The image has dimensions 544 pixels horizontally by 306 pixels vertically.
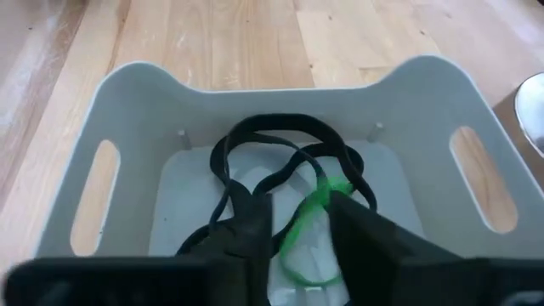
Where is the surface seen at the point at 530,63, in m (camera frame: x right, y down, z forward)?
(0.259, -0.091, 0.274)

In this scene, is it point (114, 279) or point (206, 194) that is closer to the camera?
point (114, 279)

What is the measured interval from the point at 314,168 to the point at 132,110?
0.377 ft

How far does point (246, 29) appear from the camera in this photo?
291mm

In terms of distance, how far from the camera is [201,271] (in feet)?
0.114

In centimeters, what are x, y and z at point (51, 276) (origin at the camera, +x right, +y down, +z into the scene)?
(-2.8, 1.5, 3.4)

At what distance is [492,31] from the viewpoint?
0.985 feet

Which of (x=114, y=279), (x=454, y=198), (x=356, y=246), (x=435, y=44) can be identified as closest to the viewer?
(x=114, y=279)

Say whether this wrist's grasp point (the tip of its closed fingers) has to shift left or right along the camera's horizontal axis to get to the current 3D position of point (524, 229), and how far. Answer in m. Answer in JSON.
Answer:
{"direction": "right", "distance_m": 0.092}

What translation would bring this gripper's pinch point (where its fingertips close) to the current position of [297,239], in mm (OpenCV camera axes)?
(5, 36, 68)

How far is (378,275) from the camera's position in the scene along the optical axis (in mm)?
64

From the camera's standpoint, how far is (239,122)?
0.184 m

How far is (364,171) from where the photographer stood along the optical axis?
0.202 metres

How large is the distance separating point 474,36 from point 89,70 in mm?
394

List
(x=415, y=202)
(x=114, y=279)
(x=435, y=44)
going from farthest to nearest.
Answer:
(x=435, y=44) > (x=415, y=202) > (x=114, y=279)

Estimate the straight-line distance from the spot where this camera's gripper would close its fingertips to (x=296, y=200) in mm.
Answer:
81

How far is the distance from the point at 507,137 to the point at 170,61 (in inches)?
10.26

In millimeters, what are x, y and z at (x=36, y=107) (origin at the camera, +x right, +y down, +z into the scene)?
(-199, -39, 229)

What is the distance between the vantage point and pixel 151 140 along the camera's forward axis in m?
0.176

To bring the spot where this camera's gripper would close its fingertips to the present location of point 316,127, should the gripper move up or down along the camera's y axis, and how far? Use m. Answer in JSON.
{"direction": "up", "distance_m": 0.037}

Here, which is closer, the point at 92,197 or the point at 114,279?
the point at 114,279

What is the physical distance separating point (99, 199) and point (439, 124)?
0.744 ft

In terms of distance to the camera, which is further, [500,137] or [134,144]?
[134,144]

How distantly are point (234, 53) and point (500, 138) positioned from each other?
0.731 feet

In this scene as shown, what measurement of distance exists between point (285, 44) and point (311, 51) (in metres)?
0.028

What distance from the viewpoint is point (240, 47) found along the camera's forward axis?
0.275 meters

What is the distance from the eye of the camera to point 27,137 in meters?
0.213
